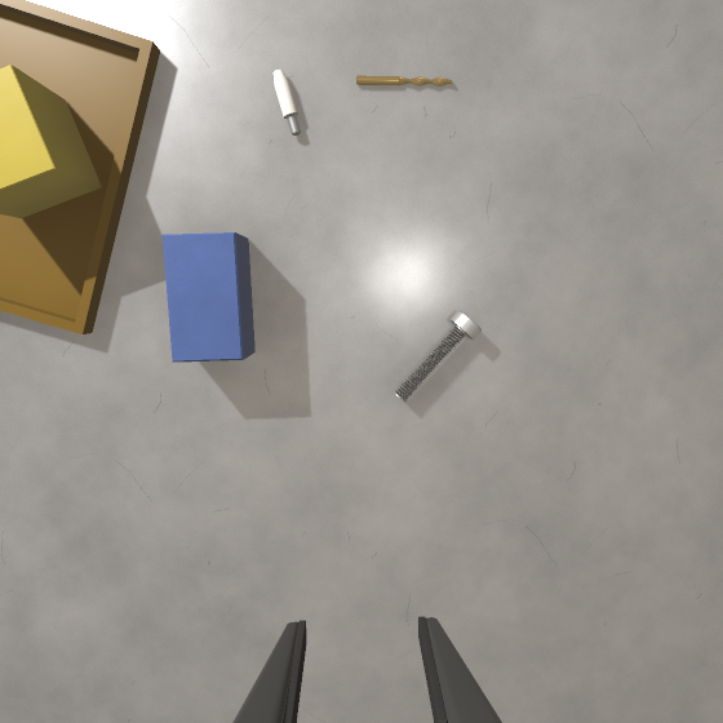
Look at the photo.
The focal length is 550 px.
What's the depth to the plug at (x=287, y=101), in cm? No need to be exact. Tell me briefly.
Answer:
In camera coordinates, the plug at (x=287, y=101) has a depth of 32 cm.
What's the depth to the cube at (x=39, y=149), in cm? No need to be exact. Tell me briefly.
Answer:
In camera coordinates, the cube at (x=39, y=149) has a depth of 27 cm.
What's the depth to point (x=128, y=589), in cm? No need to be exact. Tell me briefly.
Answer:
In camera coordinates, point (x=128, y=589) has a depth of 36 cm.
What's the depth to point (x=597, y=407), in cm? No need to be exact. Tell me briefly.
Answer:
In camera coordinates, point (x=597, y=407) has a depth of 35 cm.
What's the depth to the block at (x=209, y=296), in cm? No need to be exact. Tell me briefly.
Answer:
In camera coordinates, the block at (x=209, y=296) has a depth of 30 cm.
